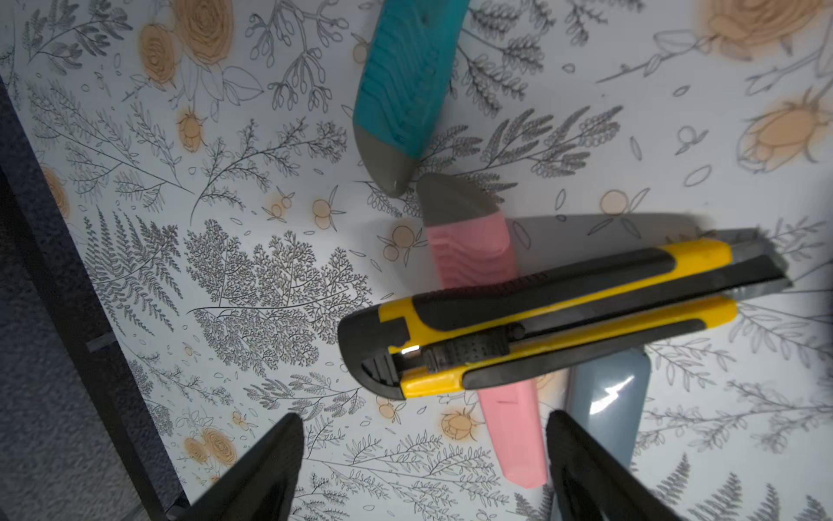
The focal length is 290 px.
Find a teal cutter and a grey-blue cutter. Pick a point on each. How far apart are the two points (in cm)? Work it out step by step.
Teal cutter: at (405, 77), depth ≈ 11.1 cm
Grey-blue cutter: at (609, 397), depth ≈ 12.6 cm
Offset in the image plane ≈ 14.8 cm
Depth offset = 12.6 - 11.1 = 1.5 cm
Total distance = √(offset in the image plane² + depth offset²) = √(14.8² + 1.5²) = 14.9 cm
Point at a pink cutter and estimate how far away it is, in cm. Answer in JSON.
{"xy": [473, 252], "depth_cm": 12.0}
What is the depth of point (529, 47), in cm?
10.6
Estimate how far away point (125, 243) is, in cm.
22.1
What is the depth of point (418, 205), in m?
0.138
